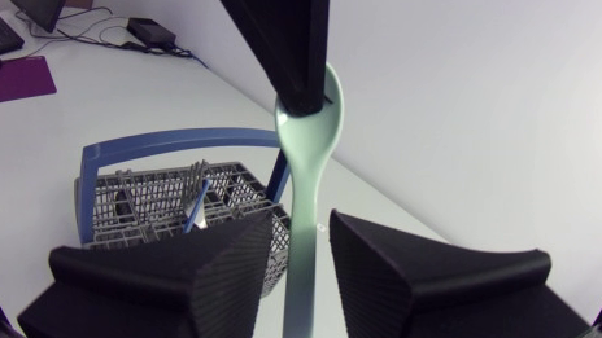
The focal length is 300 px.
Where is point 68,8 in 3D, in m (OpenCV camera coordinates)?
(-1.158, -0.749, 0.942)

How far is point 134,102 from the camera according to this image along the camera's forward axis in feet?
1.985

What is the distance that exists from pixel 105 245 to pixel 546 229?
33.52 inches

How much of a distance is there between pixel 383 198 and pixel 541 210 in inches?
16.64

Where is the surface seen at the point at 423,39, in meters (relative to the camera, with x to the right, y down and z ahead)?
(0.289, -0.299, 0.601)

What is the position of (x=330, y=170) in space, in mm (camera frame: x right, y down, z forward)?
(73, 4, 737)

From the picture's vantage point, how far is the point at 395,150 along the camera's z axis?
71.6cm

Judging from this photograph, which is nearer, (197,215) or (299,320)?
(299,320)

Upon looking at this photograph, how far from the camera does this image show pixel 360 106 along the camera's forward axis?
2.409ft

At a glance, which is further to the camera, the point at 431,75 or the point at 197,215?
the point at 431,75

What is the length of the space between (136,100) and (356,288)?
70.7 centimetres

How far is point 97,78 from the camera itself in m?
0.610

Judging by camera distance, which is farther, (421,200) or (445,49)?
(421,200)

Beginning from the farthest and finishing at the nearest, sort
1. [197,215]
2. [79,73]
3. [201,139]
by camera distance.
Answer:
[79,73], [197,215], [201,139]

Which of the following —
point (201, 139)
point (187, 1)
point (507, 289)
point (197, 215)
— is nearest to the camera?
point (507, 289)

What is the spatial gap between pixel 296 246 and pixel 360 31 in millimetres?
705

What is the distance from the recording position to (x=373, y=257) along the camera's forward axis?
0.206 feet

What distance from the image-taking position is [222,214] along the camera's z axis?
0.301 m

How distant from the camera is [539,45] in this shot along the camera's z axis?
0.454 meters

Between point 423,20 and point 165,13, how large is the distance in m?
1.045

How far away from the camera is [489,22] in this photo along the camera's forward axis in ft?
1.655

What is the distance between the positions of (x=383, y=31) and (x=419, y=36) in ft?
0.304

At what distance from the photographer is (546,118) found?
19.27 inches
